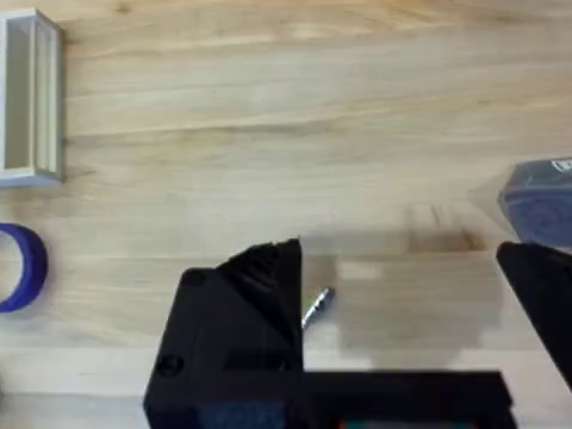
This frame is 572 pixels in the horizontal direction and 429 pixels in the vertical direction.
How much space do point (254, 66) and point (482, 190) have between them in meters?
0.268

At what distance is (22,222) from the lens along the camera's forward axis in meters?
0.496

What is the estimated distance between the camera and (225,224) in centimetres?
45.5

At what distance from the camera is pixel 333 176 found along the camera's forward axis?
17.38 inches

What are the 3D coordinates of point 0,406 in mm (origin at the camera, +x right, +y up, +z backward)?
(-301, -204, -469)

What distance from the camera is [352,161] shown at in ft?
1.444

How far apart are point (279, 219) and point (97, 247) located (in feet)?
0.661

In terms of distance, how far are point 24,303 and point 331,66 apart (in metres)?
0.412

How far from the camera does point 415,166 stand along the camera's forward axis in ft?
1.405

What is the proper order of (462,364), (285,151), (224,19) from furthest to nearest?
1. (224,19)
2. (285,151)
3. (462,364)

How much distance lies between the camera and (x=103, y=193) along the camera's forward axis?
484 millimetres

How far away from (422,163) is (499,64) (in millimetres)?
125

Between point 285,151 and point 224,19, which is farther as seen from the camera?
point 224,19

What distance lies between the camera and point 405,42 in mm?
445

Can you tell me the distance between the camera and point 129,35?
1.648ft

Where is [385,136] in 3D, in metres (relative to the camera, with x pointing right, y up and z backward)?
(0.101, 0.079, -0.437)

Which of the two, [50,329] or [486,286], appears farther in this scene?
[50,329]
